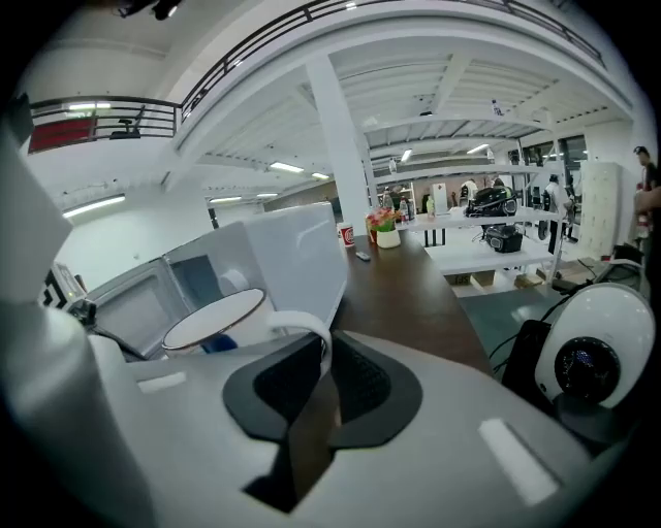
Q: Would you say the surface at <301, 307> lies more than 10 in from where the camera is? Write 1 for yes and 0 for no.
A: 0
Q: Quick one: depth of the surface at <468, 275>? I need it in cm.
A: I'd say 138.9 cm.
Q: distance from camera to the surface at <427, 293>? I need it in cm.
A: The surface at <427, 293> sits about 33.7 cm away.
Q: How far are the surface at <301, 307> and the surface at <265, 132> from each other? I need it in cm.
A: About 301.5 cm.
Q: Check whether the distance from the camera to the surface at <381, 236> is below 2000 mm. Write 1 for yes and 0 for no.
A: 1
